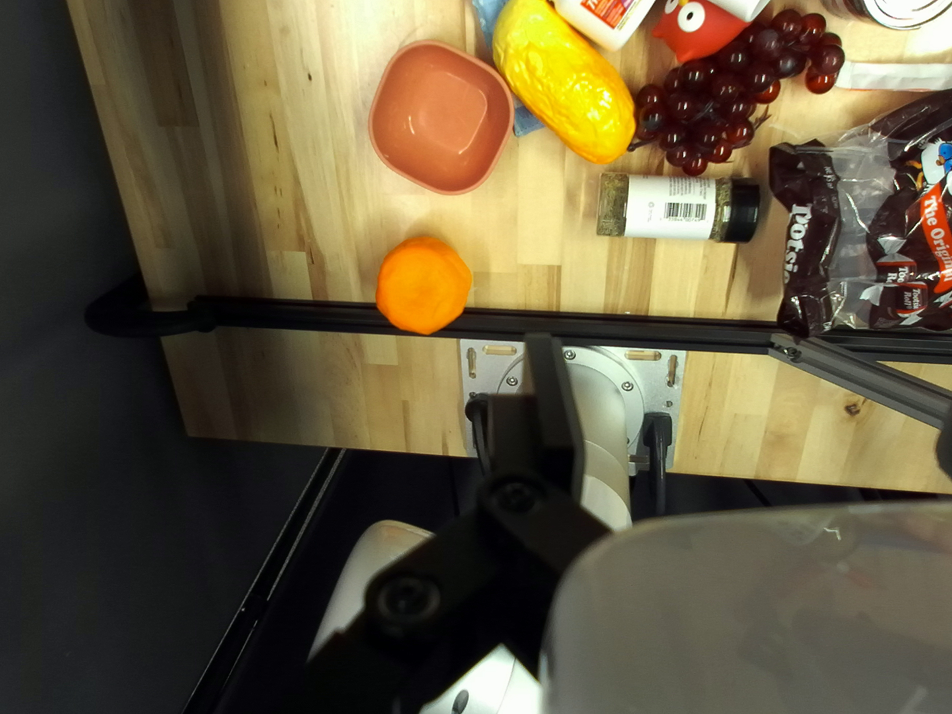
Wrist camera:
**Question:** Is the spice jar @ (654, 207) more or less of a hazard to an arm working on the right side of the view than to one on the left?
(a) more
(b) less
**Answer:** (a)

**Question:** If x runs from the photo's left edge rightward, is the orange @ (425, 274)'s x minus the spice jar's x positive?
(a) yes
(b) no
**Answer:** (b)

